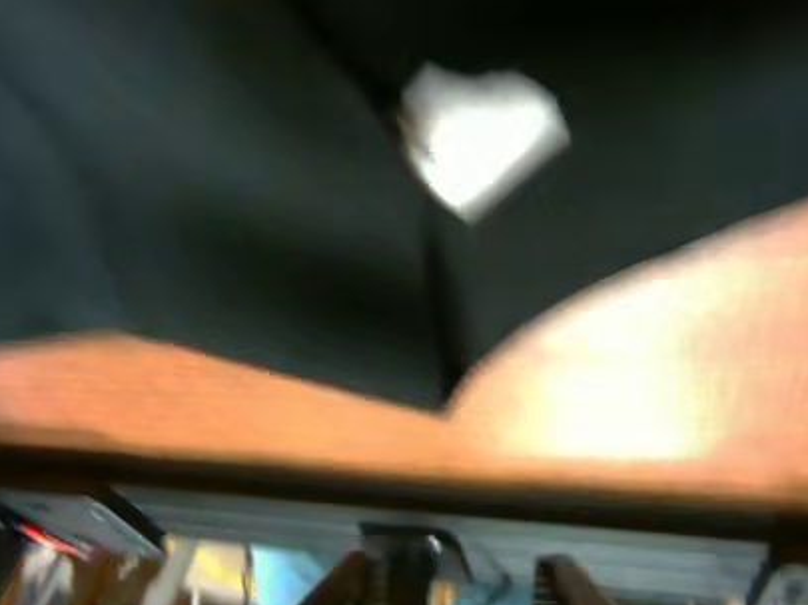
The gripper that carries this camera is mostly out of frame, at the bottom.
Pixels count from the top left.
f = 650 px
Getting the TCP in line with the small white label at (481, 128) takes 0.6 cm to the right and 5.5 cm up.
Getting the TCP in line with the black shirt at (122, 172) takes 9.5 cm to the left and 4.1 cm up.
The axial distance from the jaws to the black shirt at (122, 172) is 11.4 cm.
